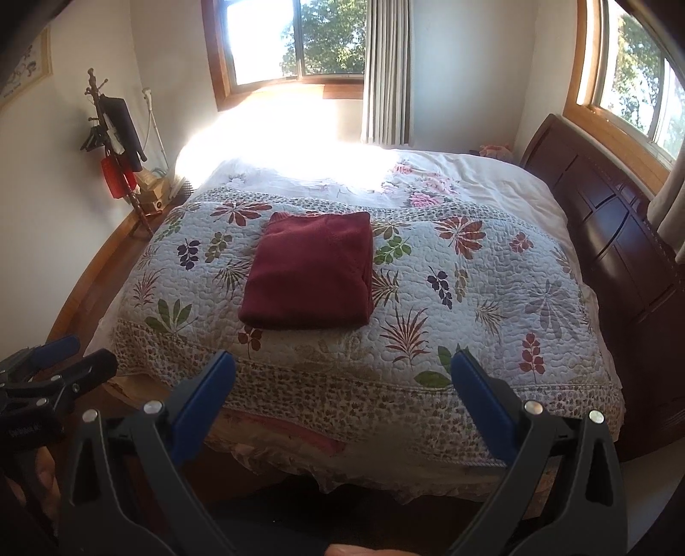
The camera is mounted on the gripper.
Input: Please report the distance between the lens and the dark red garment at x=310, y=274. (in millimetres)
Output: It's roughly 454 mm from the lens.
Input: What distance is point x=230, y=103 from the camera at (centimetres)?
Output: 185.8 cm from the camera.
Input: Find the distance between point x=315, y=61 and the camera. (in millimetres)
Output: 1613 mm from the camera.
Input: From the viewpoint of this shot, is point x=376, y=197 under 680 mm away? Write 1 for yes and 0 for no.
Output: 0
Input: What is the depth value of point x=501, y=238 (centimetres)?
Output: Roughly 62.4 cm.
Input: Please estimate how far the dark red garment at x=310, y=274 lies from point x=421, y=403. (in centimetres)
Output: Just about 30.4 cm.
